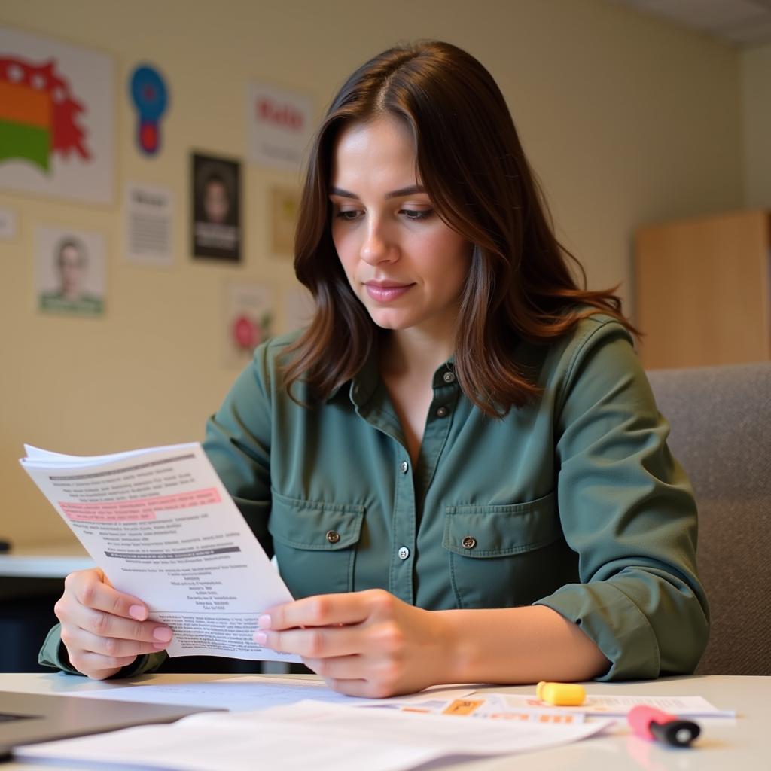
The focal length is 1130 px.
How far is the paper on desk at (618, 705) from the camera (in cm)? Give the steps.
Opposite edges: (506, 702), (715, 705)
Actual size parallel to the image plane ≈ 16.5 cm
Size in the image = sqrt((715 - 506)^2 + (705 - 702)^2) = 209 px
Distance = focal length * actual size / size in the image = 1130 * 16.5 / 209 = 89.2 cm
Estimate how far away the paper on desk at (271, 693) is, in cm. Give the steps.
Opposite edges: (72, 693), (470, 693)
Actual size parallel to the image plane ≈ 35.2 cm
Size in the image = 470 - 72 = 398 px
Distance = focal length * actual size / size in the image = 1130 * 35.2 / 398 = 99.9 cm
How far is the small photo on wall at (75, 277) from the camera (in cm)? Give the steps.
Opposite edges: (69, 230), (69, 315)
Actual size parallel to the image plane ≈ 22.1 cm
Size in the image = 315 - 230 = 85 px
Distance = focal length * actual size / size in the image = 1130 * 22.1 / 85 = 293.8 cm
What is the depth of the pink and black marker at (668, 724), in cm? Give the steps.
Opposite edges: (627, 715), (697, 739)
Actual size parallel to the image plane ≈ 5.0 cm
Size in the image = sqrt((697 - 627)^2 + (739 - 715)^2) = 74 px
Distance = focal length * actual size / size in the image = 1130 * 5.0 / 74 = 76.4 cm
